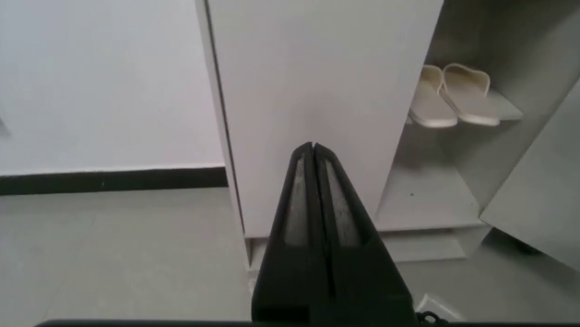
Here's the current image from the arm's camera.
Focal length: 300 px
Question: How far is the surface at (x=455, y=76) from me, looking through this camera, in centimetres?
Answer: It's about 59.6 centimetres away.

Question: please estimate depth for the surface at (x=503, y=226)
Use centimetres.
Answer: I'd estimate 62.3 centimetres.

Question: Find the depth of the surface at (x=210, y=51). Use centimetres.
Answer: Roughly 34.7 centimetres from the viewpoint.

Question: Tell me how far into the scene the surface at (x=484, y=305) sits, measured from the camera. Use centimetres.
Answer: Depth: 69.7 centimetres.

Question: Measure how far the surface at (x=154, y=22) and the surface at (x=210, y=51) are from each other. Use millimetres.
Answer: They're about 357 millimetres apart.

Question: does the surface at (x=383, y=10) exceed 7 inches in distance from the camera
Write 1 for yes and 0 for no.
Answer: 1

